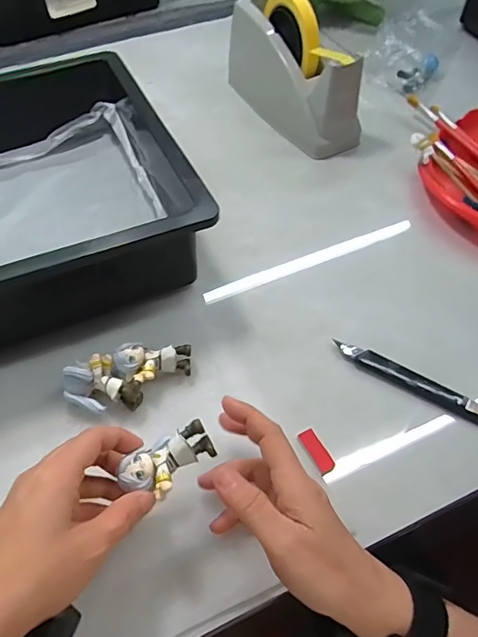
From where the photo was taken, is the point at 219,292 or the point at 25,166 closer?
the point at 219,292

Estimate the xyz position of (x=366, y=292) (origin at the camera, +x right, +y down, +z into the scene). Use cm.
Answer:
(11.9, -2.3, 45.8)

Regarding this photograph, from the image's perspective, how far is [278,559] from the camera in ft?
0.831

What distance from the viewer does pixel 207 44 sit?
0.735 meters

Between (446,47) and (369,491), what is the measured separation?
63.7 centimetres

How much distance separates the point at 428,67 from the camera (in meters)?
0.657

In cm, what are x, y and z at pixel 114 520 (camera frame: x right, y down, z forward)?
(-7.0, 11.3, 25.8)

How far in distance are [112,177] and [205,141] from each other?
121mm

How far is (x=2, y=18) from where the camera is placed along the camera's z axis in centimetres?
72.2

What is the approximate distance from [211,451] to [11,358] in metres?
0.207

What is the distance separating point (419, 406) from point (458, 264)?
0.547 feet

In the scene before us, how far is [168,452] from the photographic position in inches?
11.51

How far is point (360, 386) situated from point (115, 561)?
230mm

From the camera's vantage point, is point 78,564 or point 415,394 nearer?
point 78,564

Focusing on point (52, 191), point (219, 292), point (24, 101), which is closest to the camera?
point (219, 292)

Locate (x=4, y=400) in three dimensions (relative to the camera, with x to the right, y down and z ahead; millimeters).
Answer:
(-194, 69, 380)

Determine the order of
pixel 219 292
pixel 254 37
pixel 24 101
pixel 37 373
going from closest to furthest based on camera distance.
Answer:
pixel 37 373 → pixel 219 292 → pixel 254 37 → pixel 24 101

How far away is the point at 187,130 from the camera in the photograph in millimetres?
596

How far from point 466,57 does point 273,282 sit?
0.486 metres

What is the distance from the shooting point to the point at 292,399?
15.38 inches

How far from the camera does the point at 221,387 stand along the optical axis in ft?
1.291

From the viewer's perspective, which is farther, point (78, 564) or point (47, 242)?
point (47, 242)

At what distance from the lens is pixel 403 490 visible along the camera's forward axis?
357 mm
